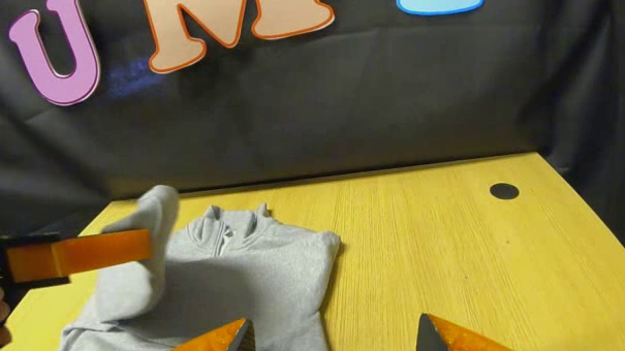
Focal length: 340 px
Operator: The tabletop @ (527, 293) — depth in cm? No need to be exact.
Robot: 32 centimeters, roughly.
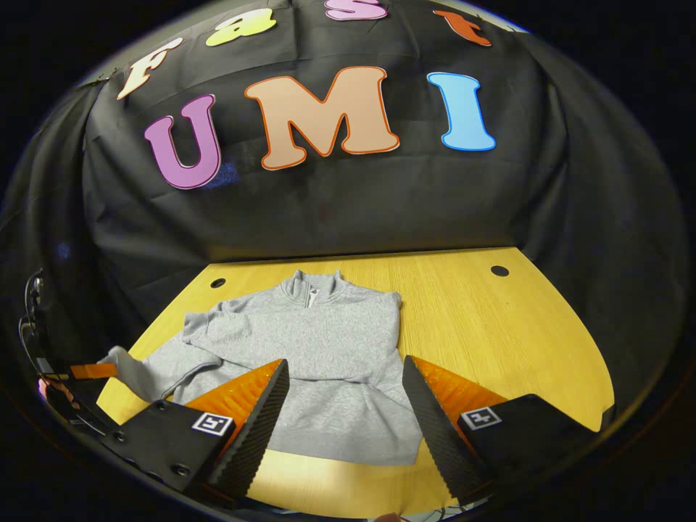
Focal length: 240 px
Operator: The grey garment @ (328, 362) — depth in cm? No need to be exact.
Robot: 36 centimeters, roughly.
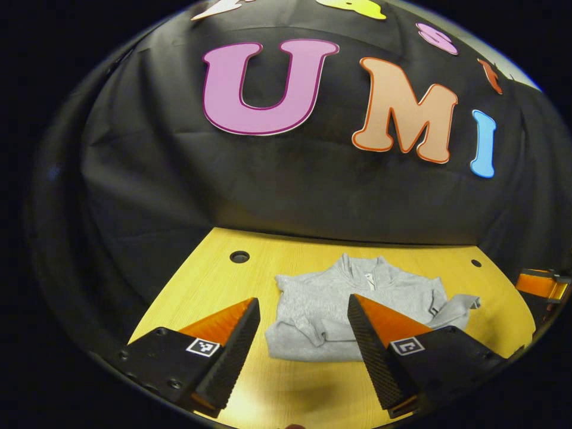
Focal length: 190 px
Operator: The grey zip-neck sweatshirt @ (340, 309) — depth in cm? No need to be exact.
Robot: 32 centimeters, roughly.
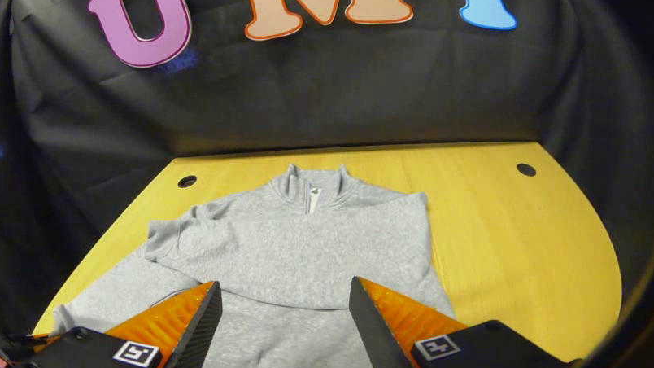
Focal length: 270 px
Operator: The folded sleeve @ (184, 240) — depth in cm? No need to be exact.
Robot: 42 centimeters, roughly.
